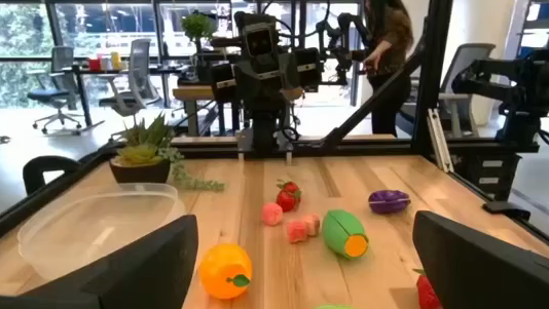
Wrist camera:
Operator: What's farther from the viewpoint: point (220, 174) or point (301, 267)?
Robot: point (220, 174)
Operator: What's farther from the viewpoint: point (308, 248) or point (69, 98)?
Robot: point (69, 98)
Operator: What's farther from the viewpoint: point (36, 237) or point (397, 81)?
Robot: point (397, 81)
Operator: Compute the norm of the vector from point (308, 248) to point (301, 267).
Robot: 1.5in
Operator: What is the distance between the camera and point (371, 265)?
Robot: 15.0in
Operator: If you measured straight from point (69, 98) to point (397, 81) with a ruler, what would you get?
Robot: 163.3in
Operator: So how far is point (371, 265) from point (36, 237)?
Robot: 16.7in
